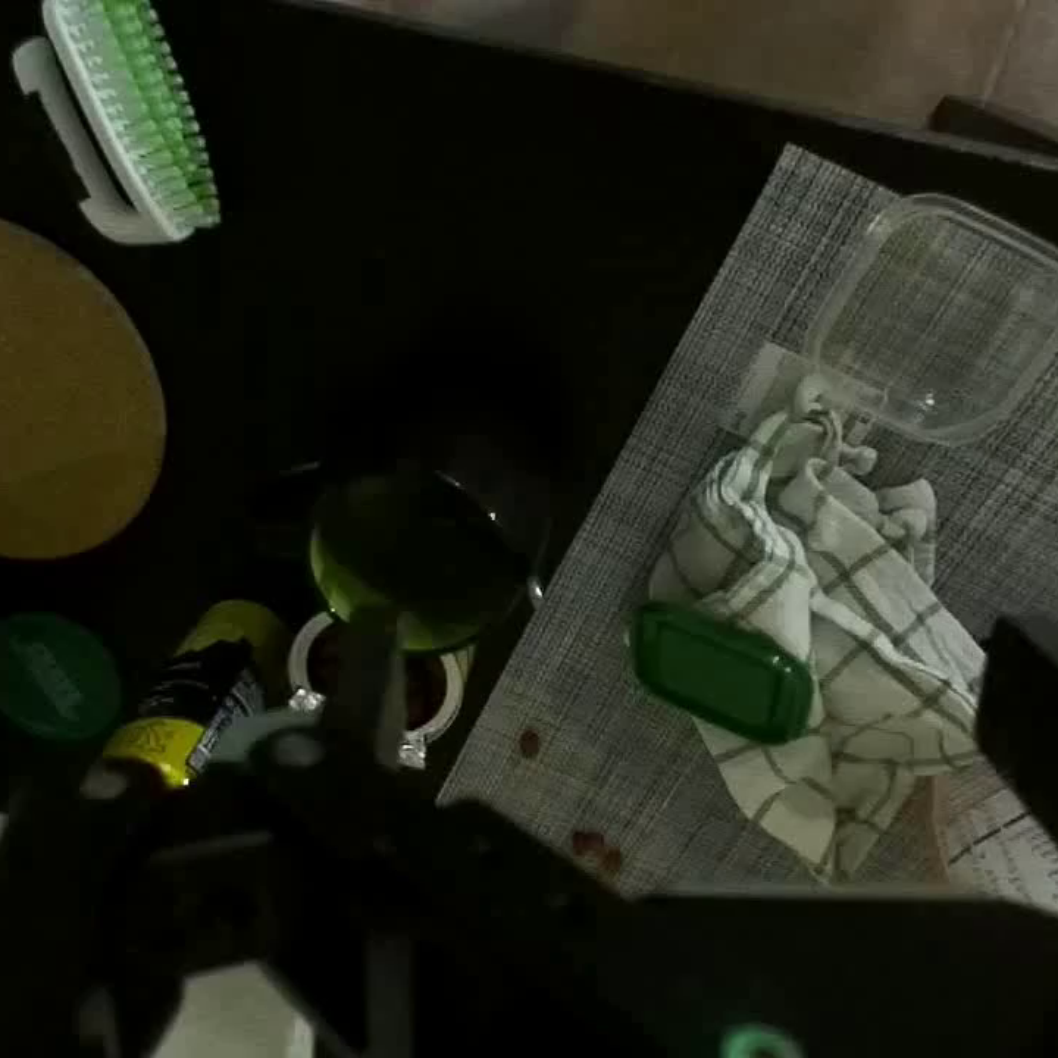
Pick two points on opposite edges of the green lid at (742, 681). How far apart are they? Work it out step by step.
Physical span ~ 8.7 cm
Opposite edges: (631, 633), (808, 709)
Span in the image = sqrt((808 - 631)**2 + (709 - 633)**2) = 193 px
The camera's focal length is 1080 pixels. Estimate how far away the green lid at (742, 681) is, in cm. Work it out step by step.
Distance = focal length * physical span / span in the image = 1080 * 8.7 / 193 = 48.7 cm
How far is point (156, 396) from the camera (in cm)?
52.8
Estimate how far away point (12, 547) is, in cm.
58.1
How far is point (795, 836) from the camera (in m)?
0.556
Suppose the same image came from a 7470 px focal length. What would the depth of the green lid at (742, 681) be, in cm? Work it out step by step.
Distance = focal length * physical span / span in the image = 7470 * 8.7 / 193 = 336.7 cm
